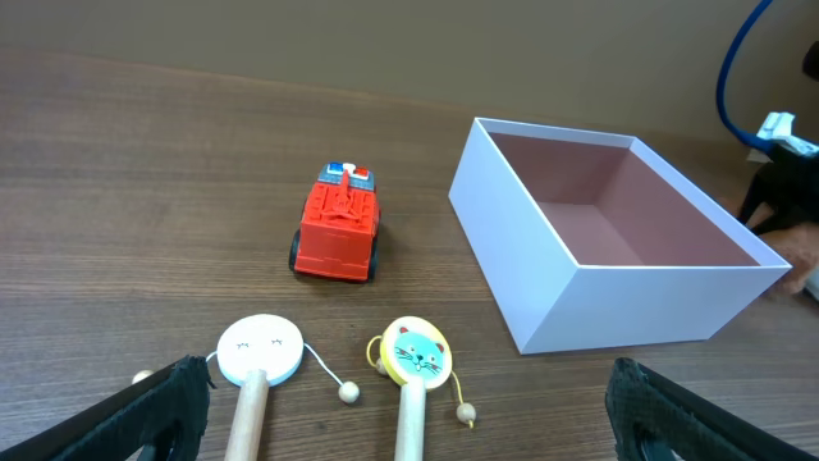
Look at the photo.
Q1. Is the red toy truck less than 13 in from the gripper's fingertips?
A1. yes

